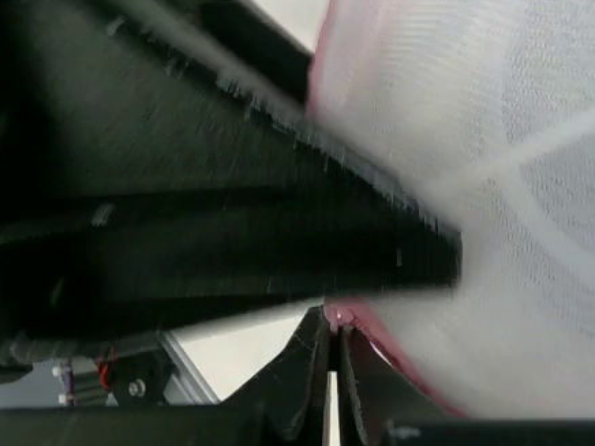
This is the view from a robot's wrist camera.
(1) Say the depth of the spot at pixel (134, 4). Roughly is fine. Spell it out.
Solution: nine centimetres
(2) Say the depth of the spot at pixel (567, 123). Roughly is fine. Spell it out.
Solution: eleven centimetres
(3) Can you see whether the spot at pixel (149, 172) or the spot at pixel (437, 183) is farther from the camera?
Solution: the spot at pixel (437, 183)
(4) How far is the spot at pixel (270, 397) from where the picture was taken? Roughly is fine. Spell it out.
Solution: eight centimetres
